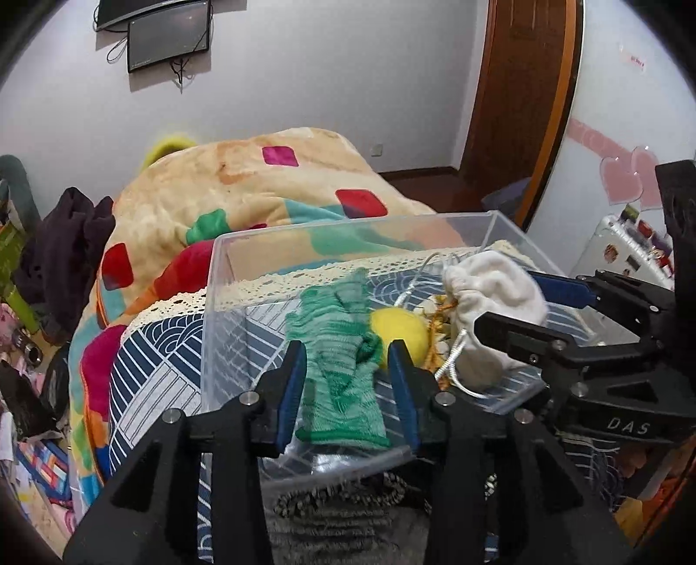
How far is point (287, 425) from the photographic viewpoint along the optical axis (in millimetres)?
76

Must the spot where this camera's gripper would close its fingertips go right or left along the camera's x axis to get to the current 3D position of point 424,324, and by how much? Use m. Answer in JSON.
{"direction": "right", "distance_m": 0.053}

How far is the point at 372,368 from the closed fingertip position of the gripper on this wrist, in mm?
27

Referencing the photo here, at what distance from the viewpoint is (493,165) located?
1.740 metres

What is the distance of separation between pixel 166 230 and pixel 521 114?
2.110 metres

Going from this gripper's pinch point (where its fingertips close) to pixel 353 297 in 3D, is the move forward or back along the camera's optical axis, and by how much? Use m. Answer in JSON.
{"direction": "forward", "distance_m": 0.023}

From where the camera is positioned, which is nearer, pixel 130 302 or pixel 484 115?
pixel 130 302

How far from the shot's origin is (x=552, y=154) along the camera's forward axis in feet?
2.797

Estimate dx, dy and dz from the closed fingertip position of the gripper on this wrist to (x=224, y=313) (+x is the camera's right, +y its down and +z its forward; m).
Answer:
(-0.075, -0.016, 0.018)

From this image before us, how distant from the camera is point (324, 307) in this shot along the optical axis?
163 mm

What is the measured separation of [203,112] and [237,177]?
35.19 inches

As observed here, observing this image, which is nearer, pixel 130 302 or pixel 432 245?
pixel 432 245

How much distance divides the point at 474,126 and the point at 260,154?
194.4 centimetres

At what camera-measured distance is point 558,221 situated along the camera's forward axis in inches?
37.89

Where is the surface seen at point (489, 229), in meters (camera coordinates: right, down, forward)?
(0.144, -0.053, 0.243)

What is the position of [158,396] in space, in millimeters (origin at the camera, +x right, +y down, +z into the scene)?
(-141, 85, 148)

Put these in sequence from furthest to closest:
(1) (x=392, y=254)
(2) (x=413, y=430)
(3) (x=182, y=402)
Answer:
(1) (x=392, y=254) → (3) (x=182, y=402) → (2) (x=413, y=430)

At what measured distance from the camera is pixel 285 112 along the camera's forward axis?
47.38 inches

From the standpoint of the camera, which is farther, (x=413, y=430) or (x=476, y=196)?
(x=476, y=196)

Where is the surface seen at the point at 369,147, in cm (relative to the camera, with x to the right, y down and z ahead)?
(13.6, -89.6, 163.3)

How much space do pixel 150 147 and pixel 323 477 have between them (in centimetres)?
147.8

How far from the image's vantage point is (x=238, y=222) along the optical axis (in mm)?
436

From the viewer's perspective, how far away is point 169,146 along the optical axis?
38.76 inches

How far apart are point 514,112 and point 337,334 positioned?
211.3 cm

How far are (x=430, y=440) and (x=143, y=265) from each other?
21.22 inches

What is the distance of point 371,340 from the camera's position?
15.1 cm

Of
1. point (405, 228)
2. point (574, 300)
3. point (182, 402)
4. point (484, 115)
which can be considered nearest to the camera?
point (574, 300)
